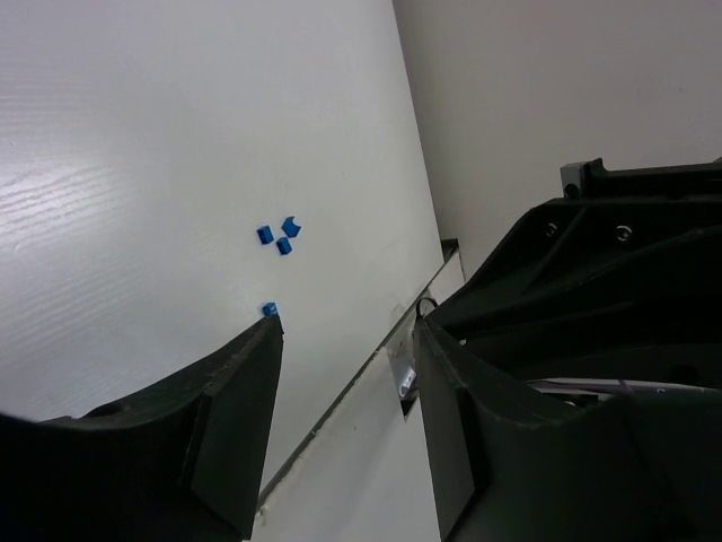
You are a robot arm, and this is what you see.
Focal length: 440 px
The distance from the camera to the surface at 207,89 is 376 millimetres.
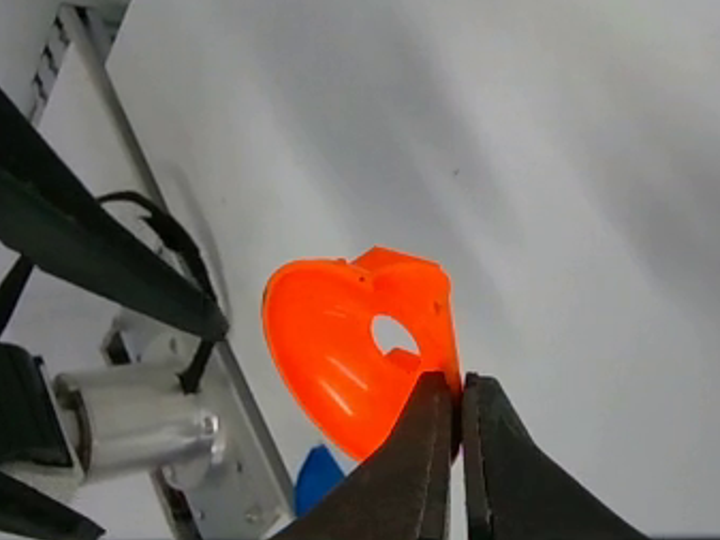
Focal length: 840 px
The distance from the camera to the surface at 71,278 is 241 millimetres.
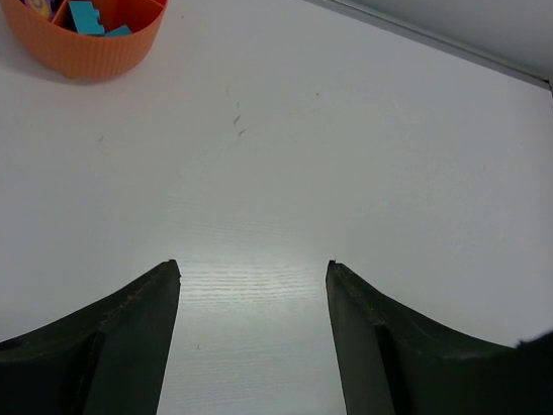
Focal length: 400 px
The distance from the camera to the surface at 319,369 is 476 millimetres.
